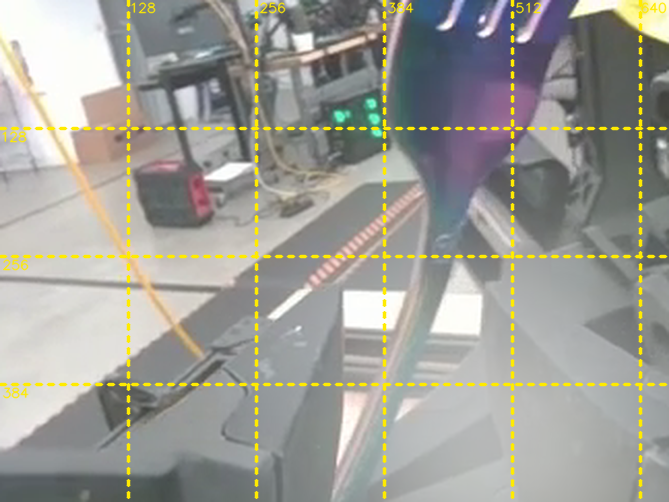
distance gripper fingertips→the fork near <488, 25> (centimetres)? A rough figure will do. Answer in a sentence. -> That's about 5 centimetres.
